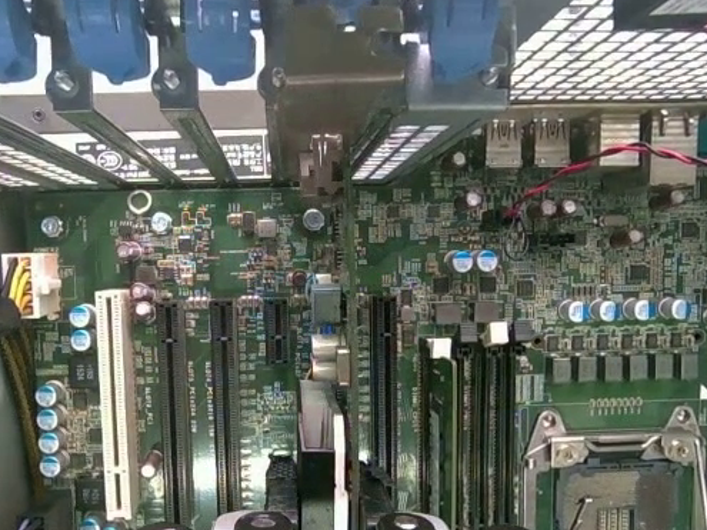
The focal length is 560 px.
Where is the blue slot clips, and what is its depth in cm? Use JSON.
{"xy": [217, 25], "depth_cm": 9.4}
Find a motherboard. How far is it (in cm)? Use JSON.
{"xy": [553, 240], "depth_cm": 21.2}
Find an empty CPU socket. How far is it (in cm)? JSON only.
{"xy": [617, 503], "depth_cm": 22.7}
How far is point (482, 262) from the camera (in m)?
0.213
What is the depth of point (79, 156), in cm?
15.8
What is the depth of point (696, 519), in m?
0.229
